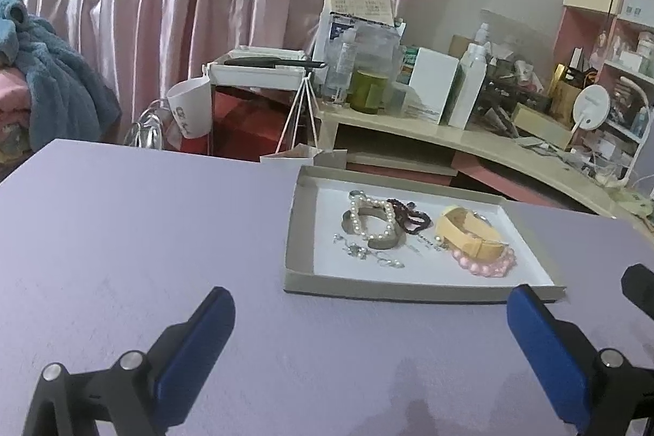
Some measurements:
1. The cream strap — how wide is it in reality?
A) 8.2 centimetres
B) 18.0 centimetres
A) 8.2 centimetres
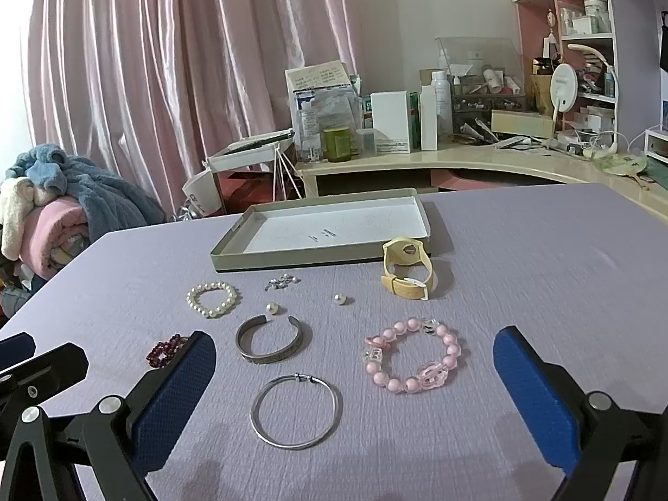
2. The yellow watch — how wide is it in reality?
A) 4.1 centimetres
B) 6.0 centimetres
B) 6.0 centimetres
